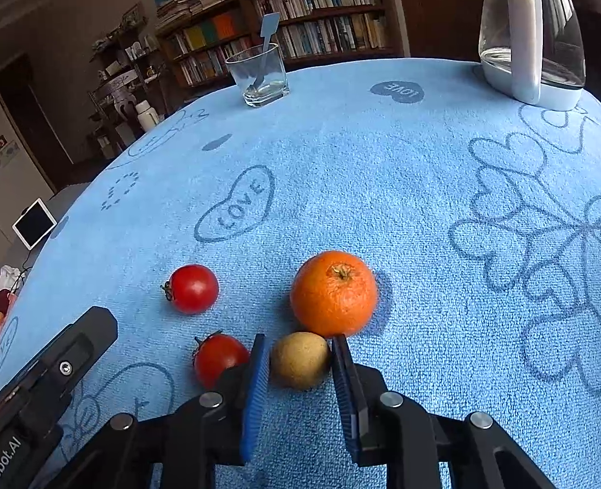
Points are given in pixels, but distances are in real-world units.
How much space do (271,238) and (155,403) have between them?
121 millimetres

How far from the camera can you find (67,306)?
0.196 meters

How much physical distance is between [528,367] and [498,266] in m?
0.056

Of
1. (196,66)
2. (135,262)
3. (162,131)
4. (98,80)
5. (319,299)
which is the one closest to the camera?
(319,299)

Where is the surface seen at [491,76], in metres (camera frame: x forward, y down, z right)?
(0.269, -0.214, 0.235)

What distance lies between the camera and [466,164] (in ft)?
0.616

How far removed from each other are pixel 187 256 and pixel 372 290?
0.133 metres

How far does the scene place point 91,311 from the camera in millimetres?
103

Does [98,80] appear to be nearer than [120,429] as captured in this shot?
No

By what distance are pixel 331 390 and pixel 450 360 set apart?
54mm

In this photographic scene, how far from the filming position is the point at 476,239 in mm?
146

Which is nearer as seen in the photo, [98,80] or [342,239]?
[342,239]

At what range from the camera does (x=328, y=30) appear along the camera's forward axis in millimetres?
1364

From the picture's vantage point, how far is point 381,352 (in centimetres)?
12.2

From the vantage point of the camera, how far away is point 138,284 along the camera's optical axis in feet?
0.625

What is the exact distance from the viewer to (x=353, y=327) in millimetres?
119

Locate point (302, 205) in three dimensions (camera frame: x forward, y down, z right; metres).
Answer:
(0.201, -0.027, 0.002)

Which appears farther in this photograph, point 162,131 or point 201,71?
point 201,71

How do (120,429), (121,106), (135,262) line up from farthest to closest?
(121,106)
(135,262)
(120,429)

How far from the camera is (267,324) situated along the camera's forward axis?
146mm

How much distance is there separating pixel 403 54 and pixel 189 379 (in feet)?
5.925

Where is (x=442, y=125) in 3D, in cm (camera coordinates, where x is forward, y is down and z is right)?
(22.8, -10.7, 12.5)

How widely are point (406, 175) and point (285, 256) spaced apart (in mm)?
101
